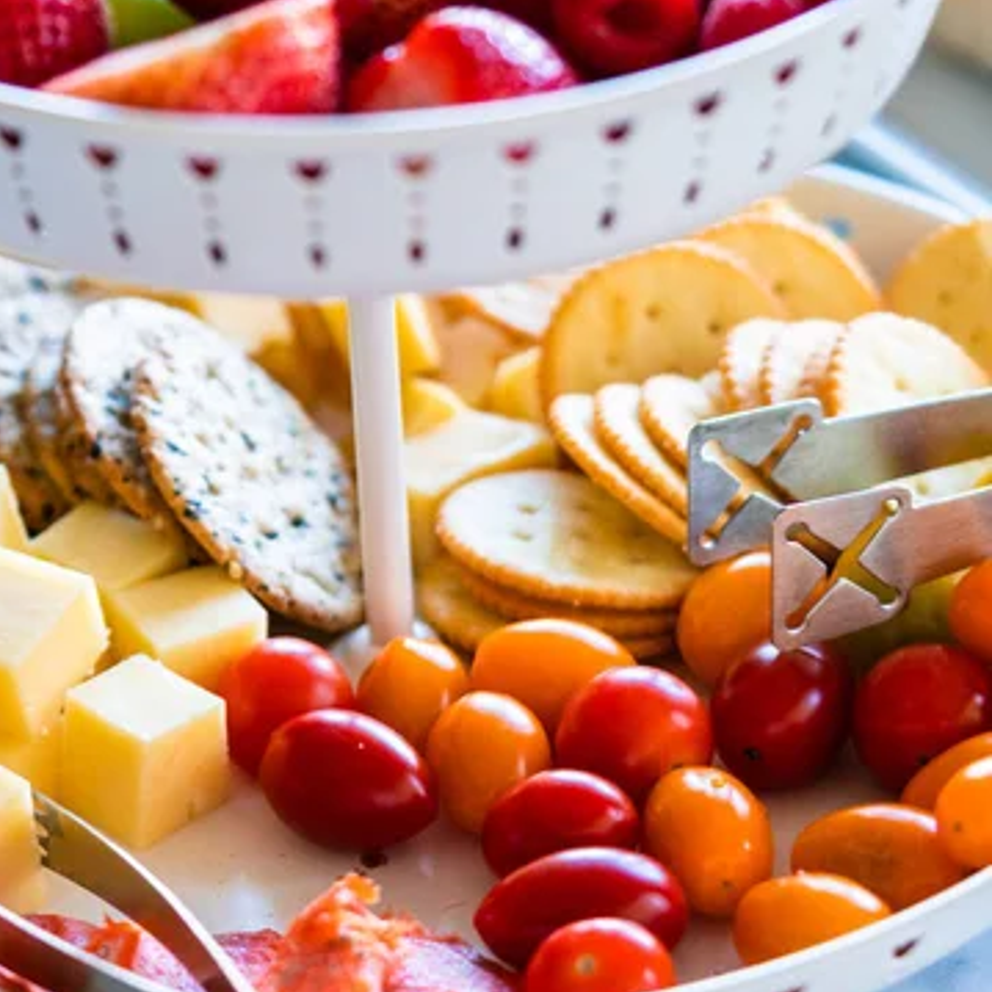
* **the cherry tomato located at (578,899) longest dimension (cm):** 3.0
* **the strawberry located at (230,64) maximum length (cm):** 3.6
* **the cracker located at (252,479) len (cm):** 7.1
* **farther from lens, the cracker located at (252,479) or the cherry tomato located at (578,899):** cracker
* **the orange cherry tomato located at (880,852) depth from viewpoint (cm):** 46.7
